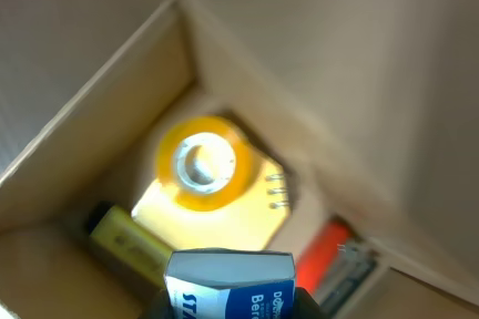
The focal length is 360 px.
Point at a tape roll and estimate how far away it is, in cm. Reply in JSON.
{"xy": [204, 153], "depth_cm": 21.1}
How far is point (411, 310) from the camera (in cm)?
19.3
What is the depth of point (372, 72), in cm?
14.5
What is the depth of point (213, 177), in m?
0.21
